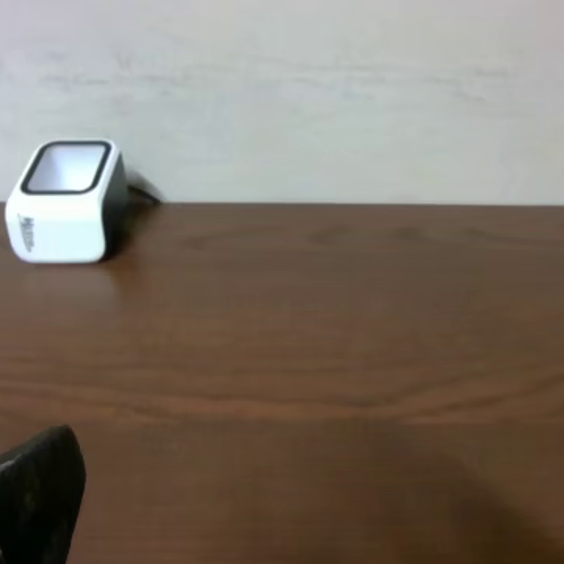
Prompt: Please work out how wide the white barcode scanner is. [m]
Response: Width-wise, the white barcode scanner comes in at 0.109 meters.

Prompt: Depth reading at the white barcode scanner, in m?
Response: The photo places the white barcode scanner at a depth of 0.446 meters.

